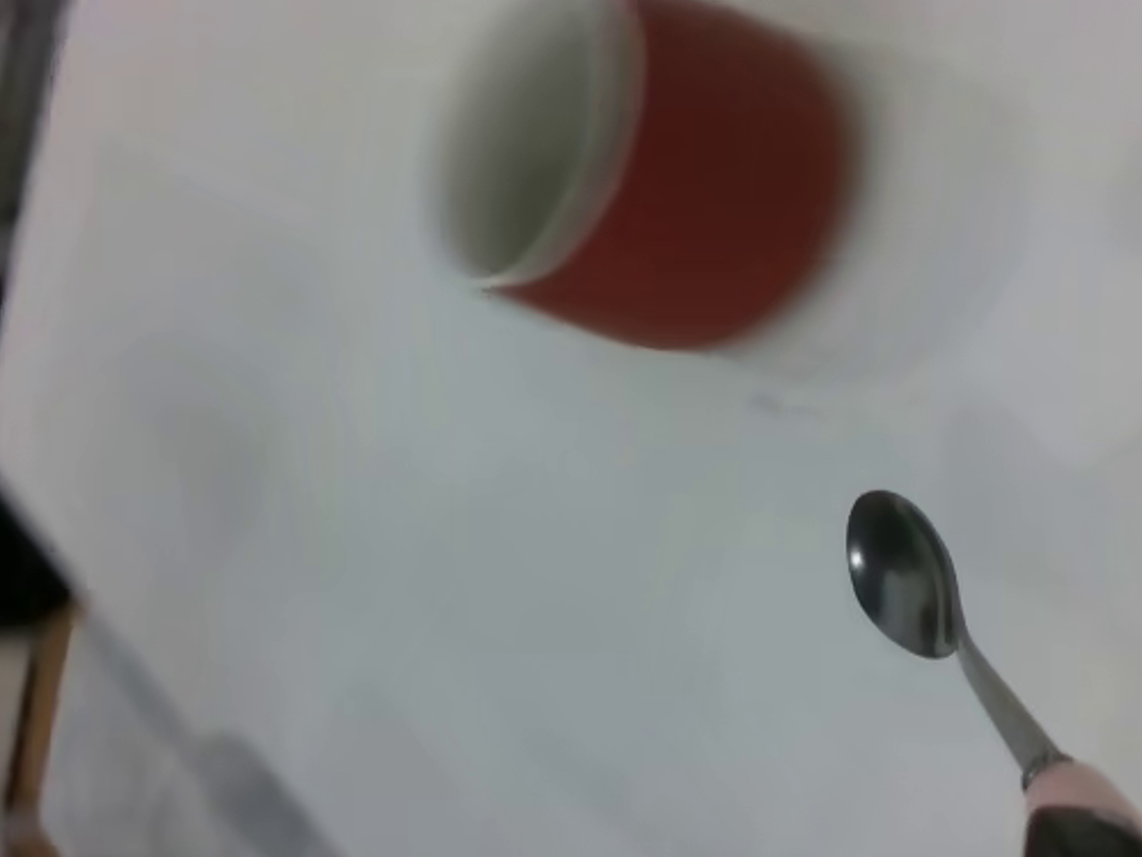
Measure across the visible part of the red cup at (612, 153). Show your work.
Actual size ≈ 10.7 cm
Endpoints: (456, 102), (830, 226)
Size in pixels = √((830 − 456)² + (226 − 102)²) = 394 px
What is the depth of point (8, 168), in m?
1.318
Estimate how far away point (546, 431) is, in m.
0.489
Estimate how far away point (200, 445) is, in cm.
70.5
